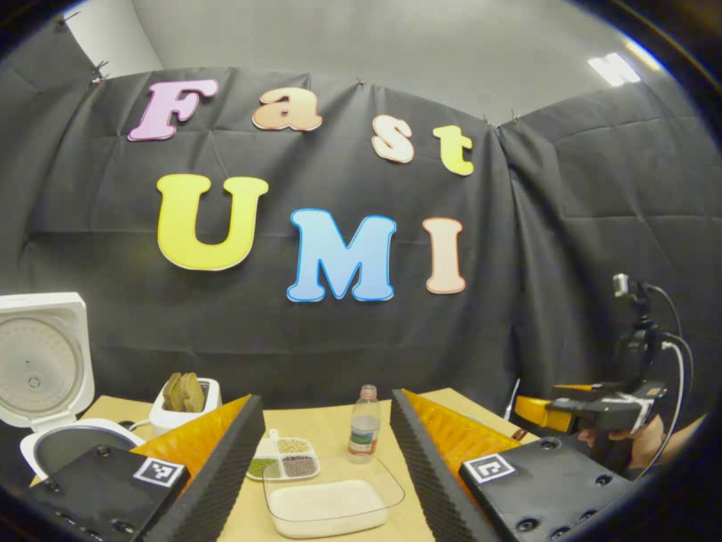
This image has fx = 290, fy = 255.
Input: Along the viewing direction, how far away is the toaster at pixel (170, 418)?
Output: 15 in
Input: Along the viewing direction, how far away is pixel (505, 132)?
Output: 42 in
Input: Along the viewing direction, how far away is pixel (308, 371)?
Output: 34 in
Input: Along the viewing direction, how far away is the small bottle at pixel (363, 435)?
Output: 20 in
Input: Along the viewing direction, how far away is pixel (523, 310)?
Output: 39 in
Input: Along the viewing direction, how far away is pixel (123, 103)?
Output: 24 in
